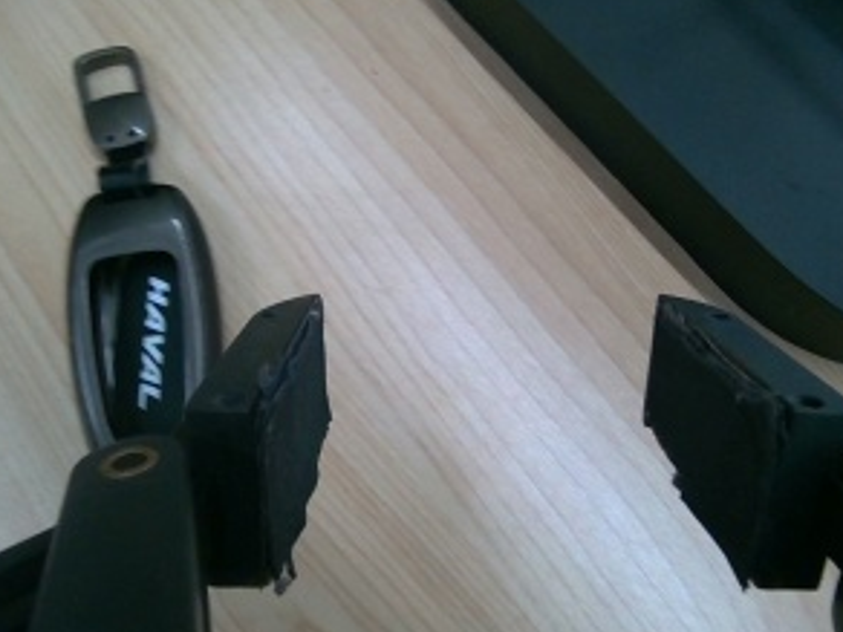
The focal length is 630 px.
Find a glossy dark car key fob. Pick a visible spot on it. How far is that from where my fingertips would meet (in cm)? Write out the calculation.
Where the fingertips would meet: pixel (484, 341), depth ≈ 11.2 cm
Glossy dark car key fob: pixel (140, 301), depth ≈ 17.6 cm
Ahead = object depth - fingertip depth = 17.6 - 11.2 = 6.4 cm
Right of the fingertips ≈ -9.2 cm
Down from the fingertips ≈ -0.8 cm
Total distance = sqrt(ahead^2 + right^2 + down^2) = sqrt(6.4^2 + (-9.2)^2 + (-0.8)^2) = 11.2 cm
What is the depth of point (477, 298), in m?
0.202
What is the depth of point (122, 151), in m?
0.198
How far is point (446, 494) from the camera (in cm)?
18.4
